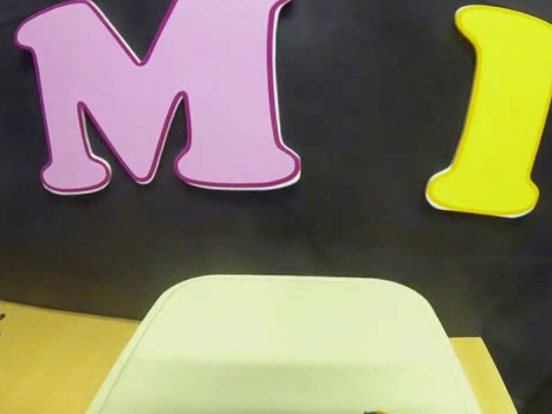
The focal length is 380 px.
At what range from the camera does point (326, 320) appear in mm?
237

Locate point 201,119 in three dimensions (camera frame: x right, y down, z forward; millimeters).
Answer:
(-80, -111, 399)

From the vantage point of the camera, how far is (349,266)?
1.608 ft

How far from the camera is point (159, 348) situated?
0.672 feet

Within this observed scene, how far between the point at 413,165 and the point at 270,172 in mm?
163

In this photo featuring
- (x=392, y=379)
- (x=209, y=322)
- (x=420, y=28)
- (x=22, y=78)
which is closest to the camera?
(x=392, y=379)

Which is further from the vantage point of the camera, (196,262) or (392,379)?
(196,262)

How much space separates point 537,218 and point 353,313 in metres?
0.356

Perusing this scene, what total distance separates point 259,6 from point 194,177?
0.773 ft

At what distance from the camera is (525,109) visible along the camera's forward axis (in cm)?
35.1

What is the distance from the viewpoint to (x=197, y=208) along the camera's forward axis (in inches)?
18.15

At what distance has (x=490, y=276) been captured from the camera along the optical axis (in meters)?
0.479

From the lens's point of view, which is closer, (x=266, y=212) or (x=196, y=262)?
(x=266, y=212)

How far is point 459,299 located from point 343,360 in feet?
1.304

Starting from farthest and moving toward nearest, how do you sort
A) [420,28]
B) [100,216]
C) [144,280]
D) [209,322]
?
[144,280], [100,216], [420,28], [209,322]

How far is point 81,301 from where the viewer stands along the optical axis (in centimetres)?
61.3

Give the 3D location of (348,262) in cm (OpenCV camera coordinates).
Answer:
(9.6, 8.2, 48.6)

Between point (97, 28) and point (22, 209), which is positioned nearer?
point (97, 28)

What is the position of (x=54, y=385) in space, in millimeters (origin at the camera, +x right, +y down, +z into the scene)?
(-363, 310, 464)

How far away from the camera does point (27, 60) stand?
0.366 metres

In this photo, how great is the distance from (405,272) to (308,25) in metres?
0.372

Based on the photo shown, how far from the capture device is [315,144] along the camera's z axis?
0.406 m

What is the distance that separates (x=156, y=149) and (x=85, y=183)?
0.121m
